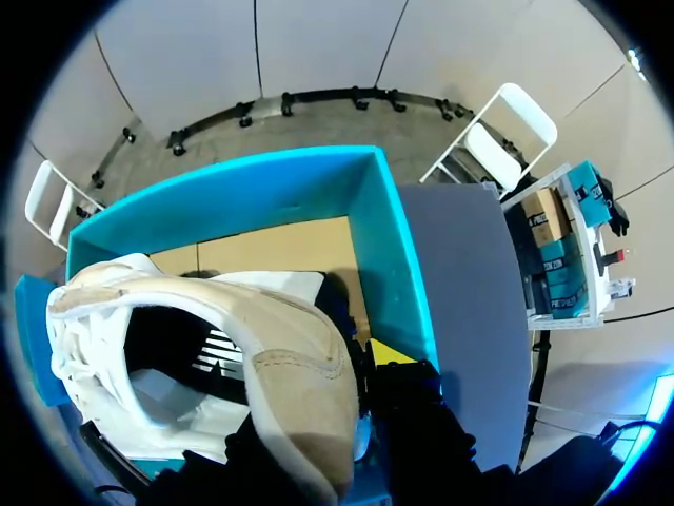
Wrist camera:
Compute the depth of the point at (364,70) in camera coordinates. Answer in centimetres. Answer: 110.8
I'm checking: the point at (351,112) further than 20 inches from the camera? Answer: yes
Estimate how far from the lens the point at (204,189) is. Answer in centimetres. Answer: 15.2
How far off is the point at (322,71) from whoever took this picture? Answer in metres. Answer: 1.044
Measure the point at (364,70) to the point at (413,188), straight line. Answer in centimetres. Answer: 141.2
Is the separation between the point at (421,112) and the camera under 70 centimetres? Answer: no
